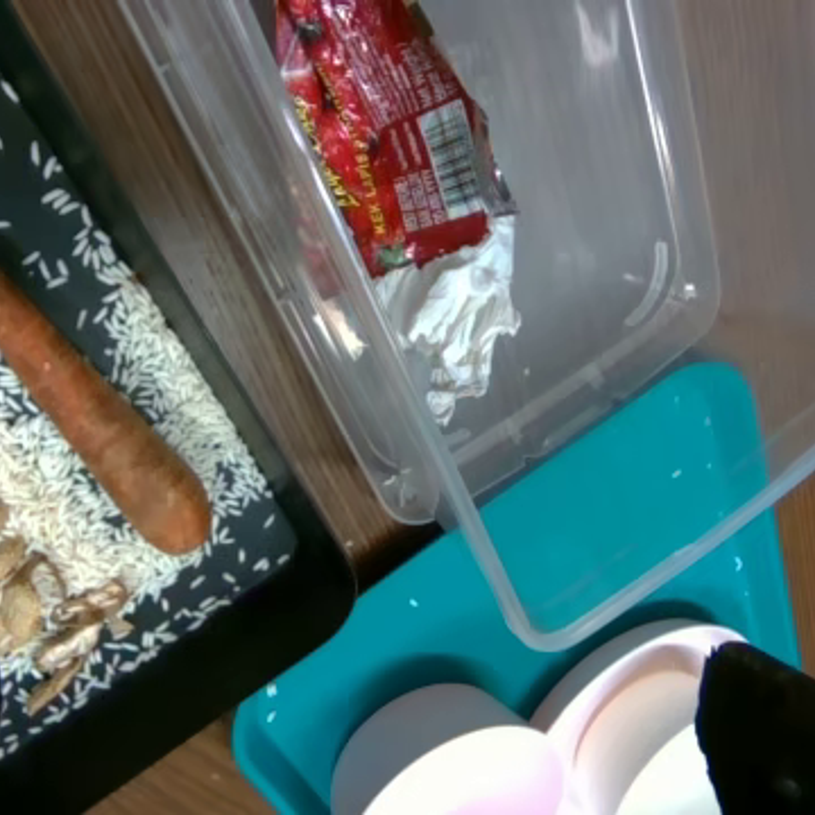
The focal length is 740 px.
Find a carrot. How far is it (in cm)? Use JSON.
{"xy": [139, 472], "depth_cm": 24.4}
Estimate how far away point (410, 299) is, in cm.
24.3
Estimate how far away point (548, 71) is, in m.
0.282
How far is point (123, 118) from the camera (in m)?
0.231
